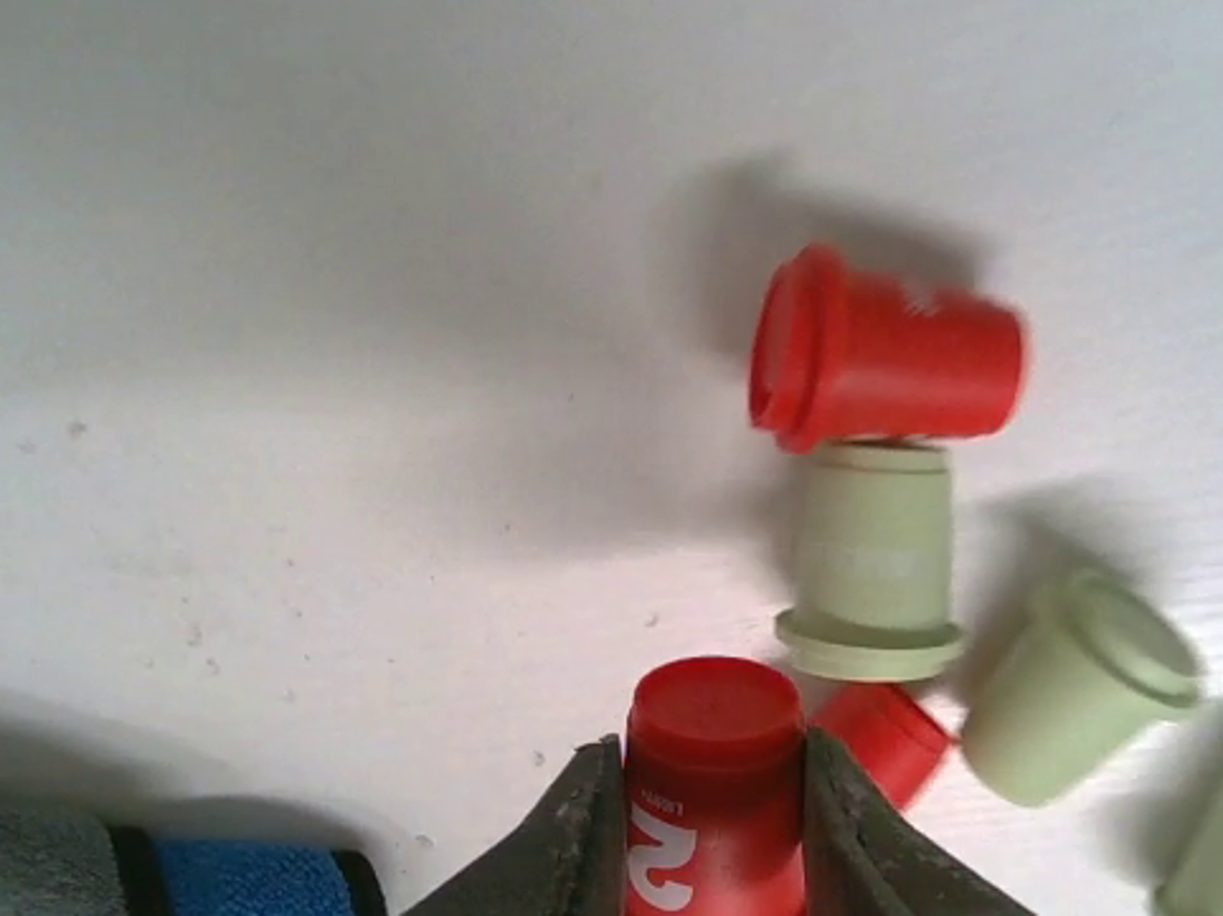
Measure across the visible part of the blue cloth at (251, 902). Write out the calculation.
Actual size ~ 4.4 cm
Edges: (169, 895), (353, 911)
Size in pixels = sqrt((353 - 169)**2 + (911 - 895)**2) = 185 px
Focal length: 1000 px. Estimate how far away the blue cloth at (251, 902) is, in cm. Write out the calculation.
Depth = focal length * actual size / size in pixels = 1000 * 4.4 / 185 = 23.8 cm
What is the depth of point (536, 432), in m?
0.207
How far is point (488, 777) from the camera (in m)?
0.242
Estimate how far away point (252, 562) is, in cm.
22.5
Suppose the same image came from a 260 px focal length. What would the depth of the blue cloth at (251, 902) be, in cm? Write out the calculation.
Depth = focal length * actual size / size in pixels = 260 * 4.4 / 185 = 6.2 cm
